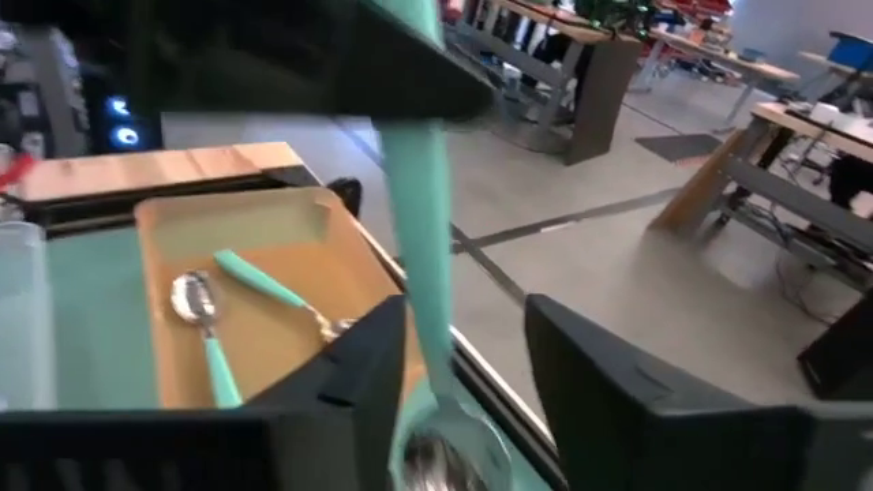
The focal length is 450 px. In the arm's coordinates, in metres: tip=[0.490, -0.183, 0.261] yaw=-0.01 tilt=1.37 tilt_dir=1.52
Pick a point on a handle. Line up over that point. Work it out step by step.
Handle: at (235, 265)
Going straight down, the gripper lands: below the picture
Offset right in the picture ≈ -0.166 m
Offset up in the picture ≈ 0.277 m
Picture right, in the arm's axes = (cos(yaw), sin(yaw)) = (cos(-0.01), sin(-0.01)) = (1.000, -0.010)
Picture up, in the arm's axes = (-sin(yaw), cos(yaw)) = (0.010, 1.000)
Move = offset right * picture right + offset up * picture up = -0.166 * (1.000, -0.010) + 0.277 * (0.010, 1.000) = (-0.163, 0.279) m
Target = tip + move = (0.490, -0.183) + (-0.163, 0.279) = (0.327, 0.096) m
Distance to move = sqrt((-0.163)^2 + 0.279^2) = 0.323 m
Lined up to begin with (within 0.02 m)? 0.323 >= 0.02, so no
